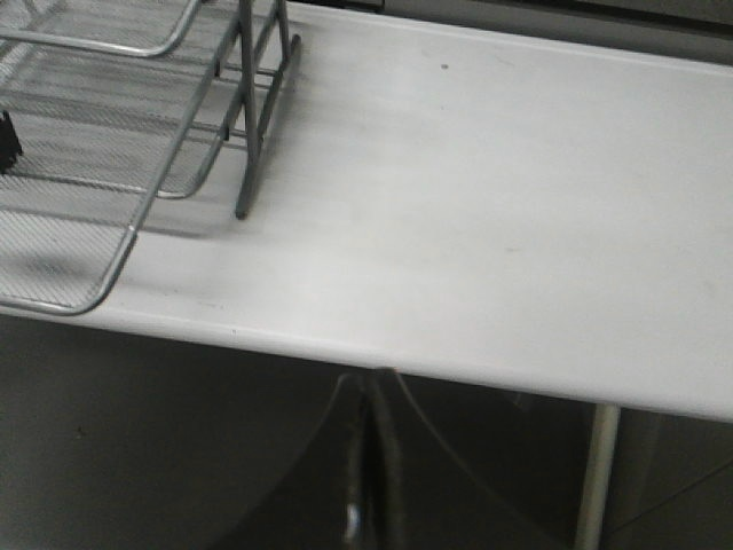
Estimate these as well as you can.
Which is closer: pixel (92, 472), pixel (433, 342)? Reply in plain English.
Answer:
It looks like pixel (433, 342) is nearer.
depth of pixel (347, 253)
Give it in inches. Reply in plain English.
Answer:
Estimated at 19.2 inches.
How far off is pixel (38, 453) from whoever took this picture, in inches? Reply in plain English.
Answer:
Roughly 39.6 inches.
